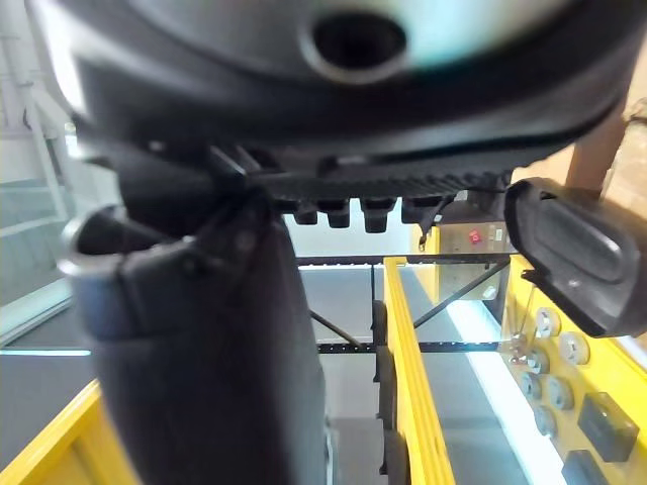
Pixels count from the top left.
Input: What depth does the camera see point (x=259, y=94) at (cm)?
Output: Depth: 4.7 cm.
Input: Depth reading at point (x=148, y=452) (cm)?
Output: Looks like 5.2 cm.
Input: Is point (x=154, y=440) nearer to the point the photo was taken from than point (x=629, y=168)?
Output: yes
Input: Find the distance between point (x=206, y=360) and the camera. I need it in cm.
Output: Depth: 5.0 cm.
